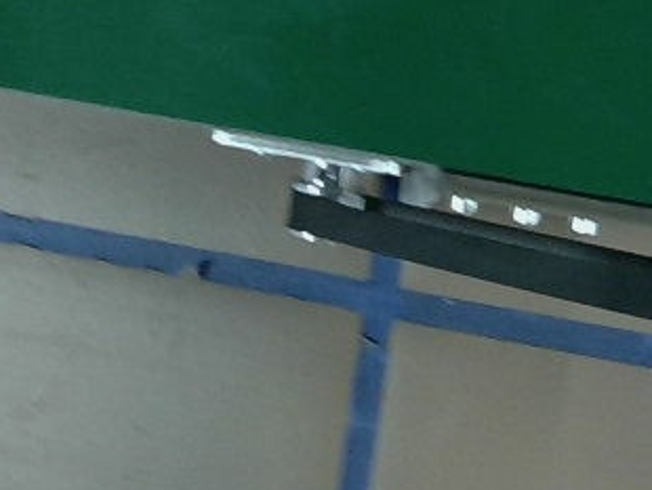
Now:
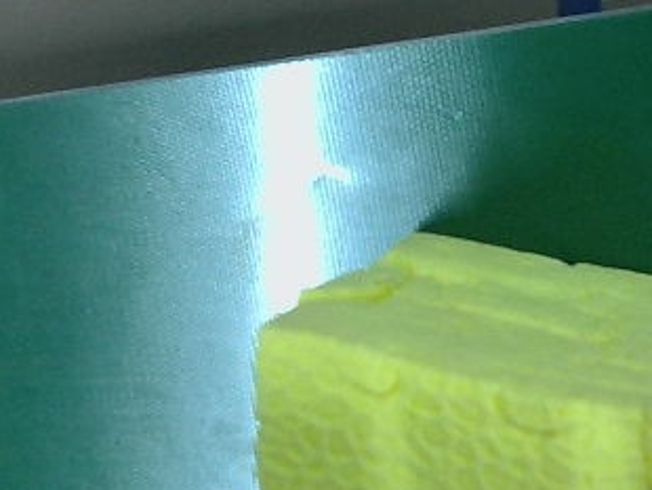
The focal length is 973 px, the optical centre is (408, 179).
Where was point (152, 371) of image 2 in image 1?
out of view
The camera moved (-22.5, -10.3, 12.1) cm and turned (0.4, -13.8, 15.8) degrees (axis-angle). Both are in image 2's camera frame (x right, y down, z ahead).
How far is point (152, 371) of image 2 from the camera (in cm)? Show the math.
Same point in image 1: out of view, so can't triangulate
Estimated depth ≈ 19.9 cm
